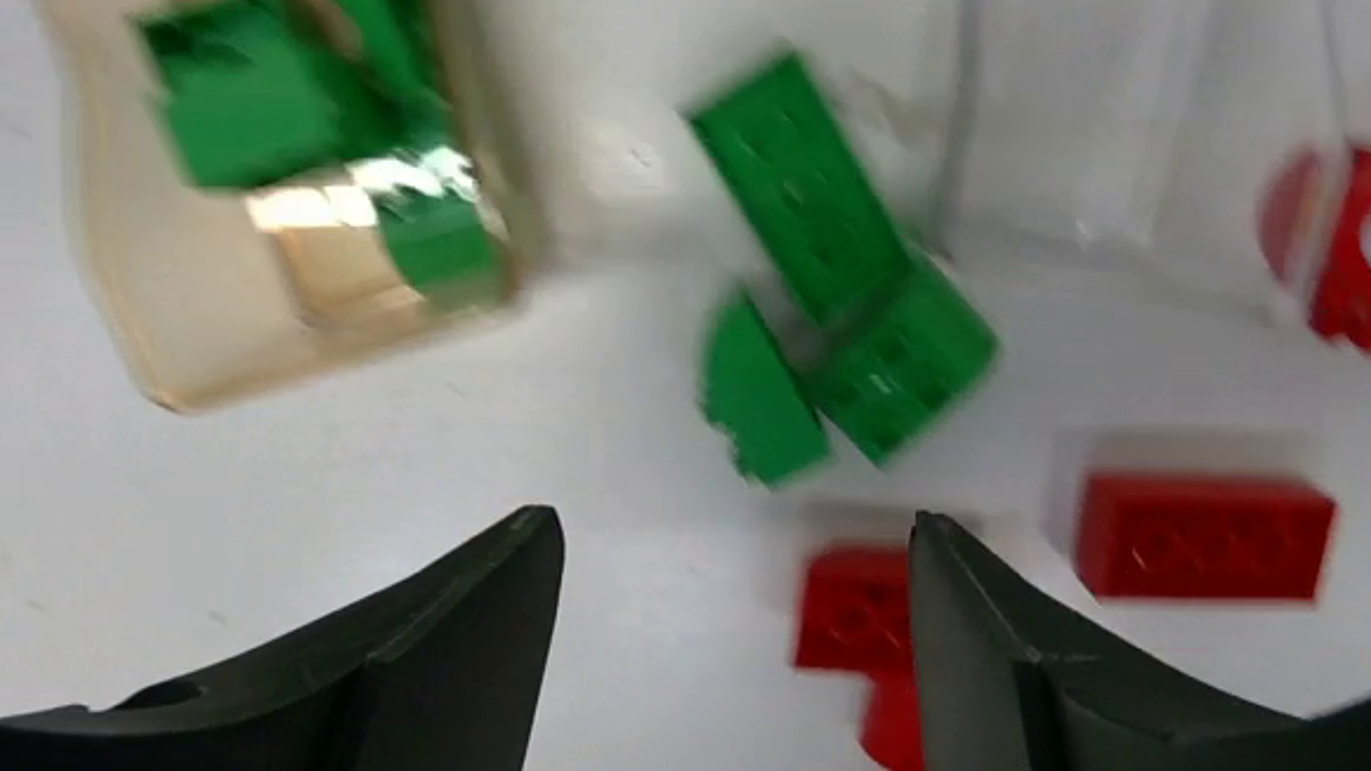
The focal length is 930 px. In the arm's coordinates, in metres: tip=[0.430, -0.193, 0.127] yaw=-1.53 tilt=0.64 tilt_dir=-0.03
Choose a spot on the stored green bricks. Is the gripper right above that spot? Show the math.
Stored green bricks: pixel (251, 107)
Spot straight below the gripper: (713, 419)
Error right in the image ≈ -0.089 m
Error up in the image ≈ 0.070 m
Image right, in the arm's axes = (cos(yaw), sin(yaw)) = (cos(-1.53), sin(-1.53)) = (0.041, -0.999)
Image up, in the arm's axes = (-sin(yaw), cos(yaw)) = (0.999, 0.041)
Move = error right × image right + error up × image up = -0.089 × (0.041, -0.999) + 0.070 × (0.999, 0.041) = (0.066, 0.092) m
Target = tip + move = (0.430, -0.193) + (0.066, 0.092) = (0.496, -0.101) m
Length of the move = √(0.066² + 0.092²) = 0.113 m
Lined up (within 0.02 m)? 0.113 ≥ 0.02, so no
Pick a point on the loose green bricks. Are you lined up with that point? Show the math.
Loose green bricks: pixel (831, 293)
Spot straight below the gripper: (713, 419)
Error right in the image ≈ 0.031 m
Error up in the image ≈ 0.029 m
Image right, in the arm's axes = (cos(yaw), sin(yaw)) = (cos(-1.53), sin(-1.53)) = (0.041, -0.999)
Image up, in the arm's axes = (-sin(yaw), cos(yaw)) = (0.999, 0.041)
Move = error right × image right + error up × image up = 0.031 × (0.041, -0.999) + 0.029 × (0.999, 0.041) = (0.030, -0.030) m
Target = tip + move = (0.430, -0.193) + (0.030, -0.030) = (0.460, -0.223) m
Length of the move = √(0.030² + (-0.030)²) = 0.042 m
Lined up (within 0.02 m)? 0.042 ≥ 0.02, so no
